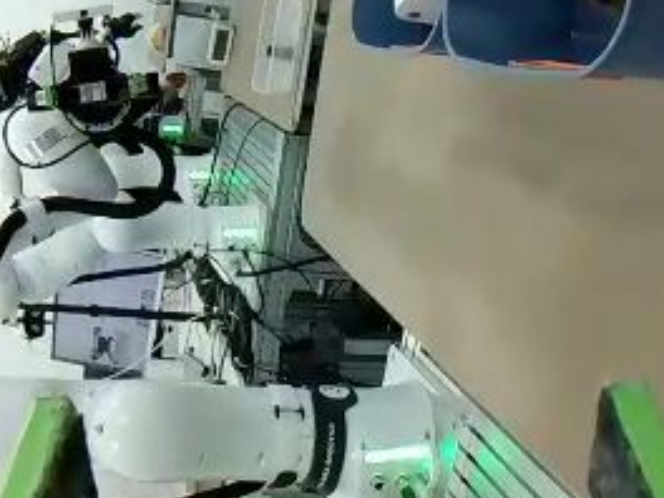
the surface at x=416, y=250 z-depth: 80 centimeters
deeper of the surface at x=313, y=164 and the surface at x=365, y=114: the surface at x=313, y=164
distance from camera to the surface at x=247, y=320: 224 centimeters
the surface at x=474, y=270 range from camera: 69 centimeters
